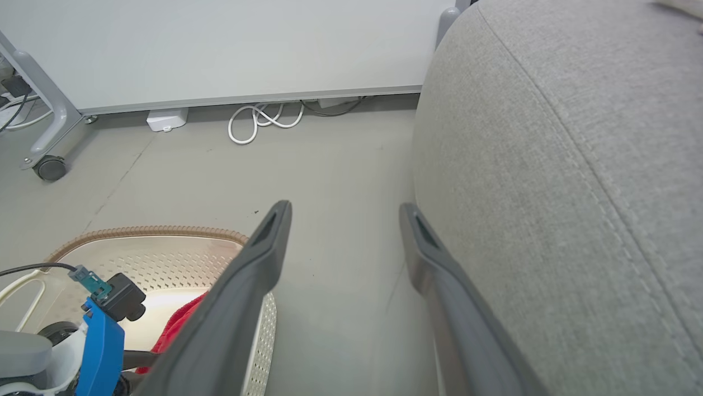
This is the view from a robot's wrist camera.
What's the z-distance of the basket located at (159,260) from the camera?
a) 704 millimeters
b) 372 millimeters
b
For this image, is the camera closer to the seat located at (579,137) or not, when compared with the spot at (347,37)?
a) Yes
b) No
a
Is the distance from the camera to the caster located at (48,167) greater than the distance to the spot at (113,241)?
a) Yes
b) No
a
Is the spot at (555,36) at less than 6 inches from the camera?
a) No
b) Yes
a
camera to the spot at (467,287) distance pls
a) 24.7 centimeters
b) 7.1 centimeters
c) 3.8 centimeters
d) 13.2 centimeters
b
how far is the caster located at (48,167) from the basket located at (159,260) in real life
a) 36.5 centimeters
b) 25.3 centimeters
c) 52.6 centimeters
c
